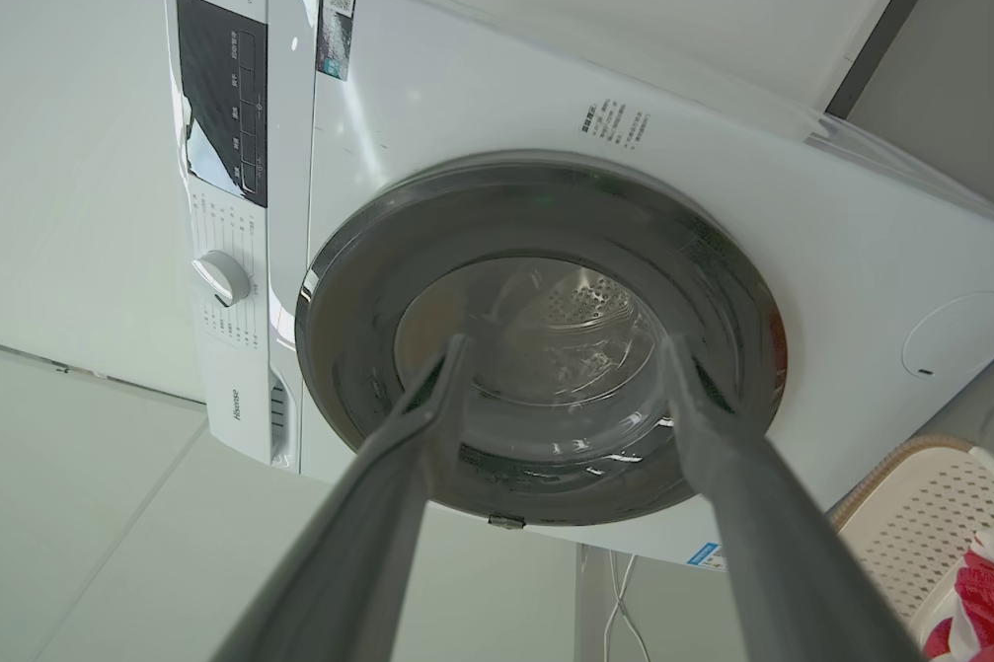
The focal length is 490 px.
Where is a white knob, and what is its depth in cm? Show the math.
Position in the image: (219, 269)
Edges: (208, 253), (240, 299)
Size in the image = sqrt((240 - 208)**2 + (299 - 253)**2) = 56 px
Actual size ~ 5.4 cm
Depth = focal length * actual size / size in the image = 490 * 5.4 / 56 = 47.2 cm
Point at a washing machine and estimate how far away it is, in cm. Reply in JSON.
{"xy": [451, 183], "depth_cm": 36.5}
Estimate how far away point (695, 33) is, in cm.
84.6
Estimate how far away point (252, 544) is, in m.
1.194
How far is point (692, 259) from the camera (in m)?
0.401
